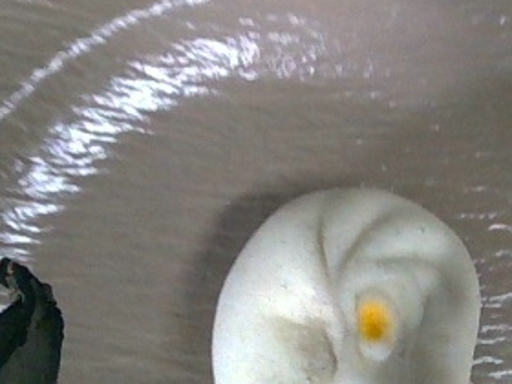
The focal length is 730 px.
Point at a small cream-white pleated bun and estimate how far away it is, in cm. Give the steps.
Position in the image: (348, 350)
Edge pixels: (212, 329), (472, 364)
Size in the image = √((472 − 212)² + (364 − 329)²) = 262 px
Real size ≈ 4.7 cm
Distance = focal length × real size / size in the image = 730 × 4.7 / 262 = 13.1 cm
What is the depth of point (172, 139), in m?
0.160
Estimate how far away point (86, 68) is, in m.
0.157
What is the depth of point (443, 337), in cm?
13.0
